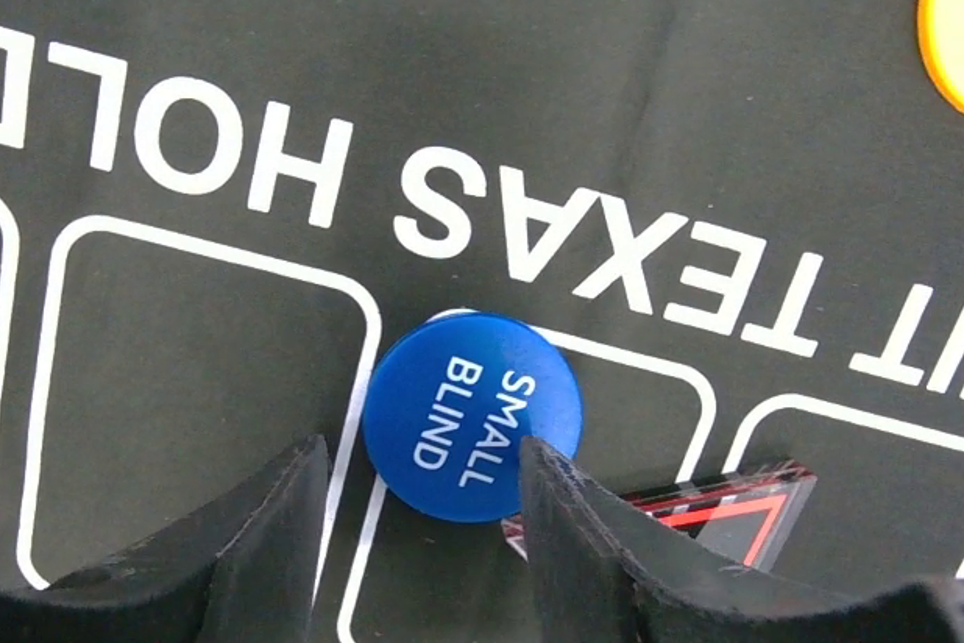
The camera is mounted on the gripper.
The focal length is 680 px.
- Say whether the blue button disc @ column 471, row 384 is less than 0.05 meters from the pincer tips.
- Yes.
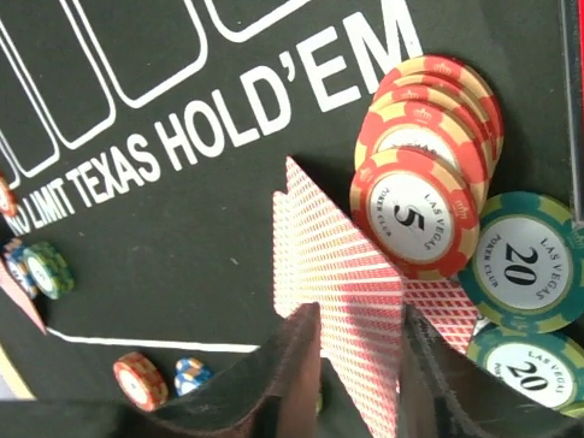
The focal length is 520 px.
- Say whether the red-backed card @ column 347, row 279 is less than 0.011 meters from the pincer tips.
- No.
